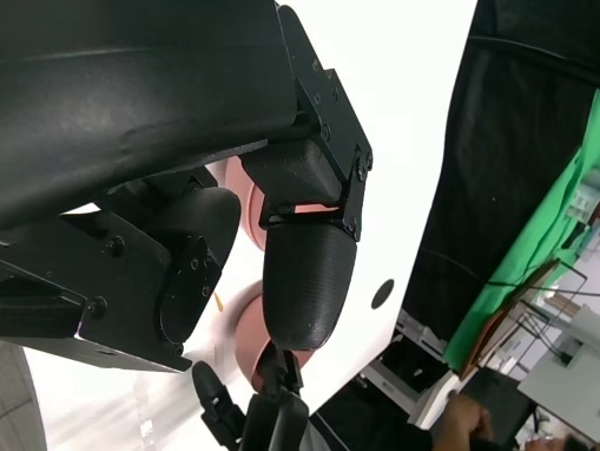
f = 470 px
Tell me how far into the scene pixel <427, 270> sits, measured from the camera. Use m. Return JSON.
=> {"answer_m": 1.149}
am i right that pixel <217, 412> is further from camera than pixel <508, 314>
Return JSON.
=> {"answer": false}
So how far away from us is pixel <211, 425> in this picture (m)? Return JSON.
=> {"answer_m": 0.448}
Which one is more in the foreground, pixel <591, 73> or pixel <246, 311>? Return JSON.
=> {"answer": "pixel <246, 311>"}
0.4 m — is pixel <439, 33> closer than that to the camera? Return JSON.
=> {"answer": false}
